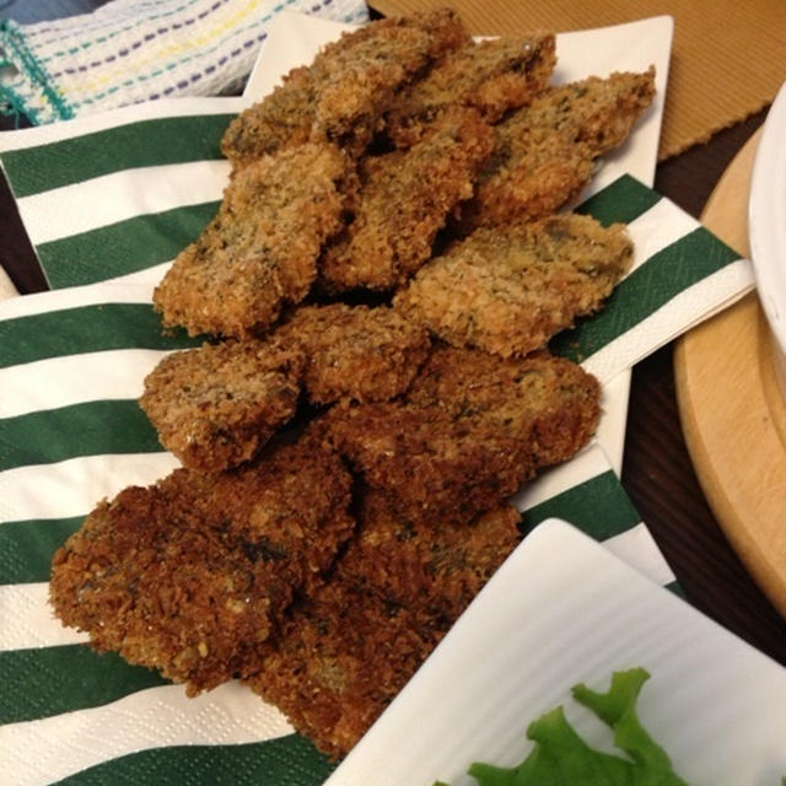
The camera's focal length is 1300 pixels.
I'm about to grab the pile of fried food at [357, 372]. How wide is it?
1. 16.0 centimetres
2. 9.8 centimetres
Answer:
1.
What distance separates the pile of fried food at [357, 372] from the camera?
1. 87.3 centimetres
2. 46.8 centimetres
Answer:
2.
